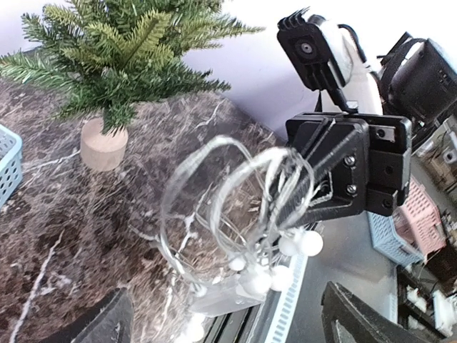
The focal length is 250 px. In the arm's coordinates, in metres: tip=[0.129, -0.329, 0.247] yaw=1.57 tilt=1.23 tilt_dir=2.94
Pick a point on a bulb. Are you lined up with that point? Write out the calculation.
Bulb: at (310, 242)
Going straight down, the gripper lands at: (134, 333)
Error right in the image: about 0.053 m
Error up in the image: about 0.038 m
Image right, in the arm's axes = (cos(yaw), sin(yaw)) = (cos(1.57), sin(1.57)) = (0.001, 1.000)
Image up, in the arm's axes = (-sin(yaw), cos(yaw)) = (-1.000, 0.001)
Move = error right * image right + error up * image up = 0.053 * (0.001, 1.000) + 0.038 * (-1.000, 0.001) = (-0.038, 0.053) m
Goal = tip + move = (0.129, -0.329) + (-0.038, 0.053) = (0.091, -0.276) m
Length of the move = sqrt((-0.038)^2 + 0.053^2) = 0.065 m
Lined up (within 0.02 m)? 0.065 >= 0.02, so no
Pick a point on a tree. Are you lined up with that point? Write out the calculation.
Tree: at (110, 53)
Going straight down, the gripper lands at: (134, 333)
Error right in the image: about -0.113 m
Error up in the image: about 0.189 m
Image right, in the arm's axes = (cos(yaw), sin(yaw)) = (cos(1.57), sin(1.57)) = (0.001, 1.000)
Image up, in the arm's axes = (-sin(yaw), cos(yaw)) = (-1.000, 0.001)
Move = error right * image right + error up * image up = -0.113 * (0.001, 1.000) + 0.189 * (-1.000, 0.001) = (-0.189, -0.113) m
Goal = tip + move = (0.129, -0.329) + (-0.189, -0.113) = (-0.060, -0.442) m
Length of the move = sqrt((-0.189)^2 + (-0.113)^2) = 0.220 m
Lined up (within 0.02 m)? 0.220 >= 0.02, so no
